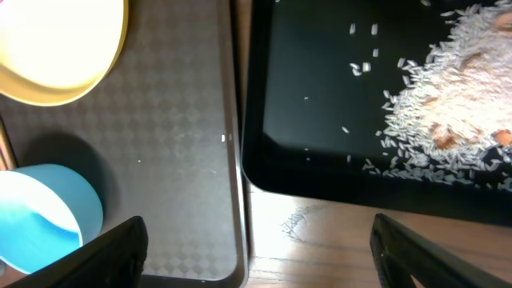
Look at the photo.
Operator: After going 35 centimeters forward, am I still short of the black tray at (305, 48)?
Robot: no
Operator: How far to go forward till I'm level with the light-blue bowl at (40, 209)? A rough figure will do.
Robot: 6 inches
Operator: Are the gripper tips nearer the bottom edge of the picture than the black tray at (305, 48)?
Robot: yes
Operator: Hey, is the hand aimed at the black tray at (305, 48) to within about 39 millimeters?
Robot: no
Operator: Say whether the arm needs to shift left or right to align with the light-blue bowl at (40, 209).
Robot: left
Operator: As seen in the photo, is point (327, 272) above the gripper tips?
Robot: no
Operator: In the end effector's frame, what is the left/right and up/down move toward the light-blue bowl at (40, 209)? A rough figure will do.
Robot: left 10 inches, then down 5 inches
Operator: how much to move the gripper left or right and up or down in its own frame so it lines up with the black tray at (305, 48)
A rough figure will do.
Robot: right 2 inches, then up 2 inches
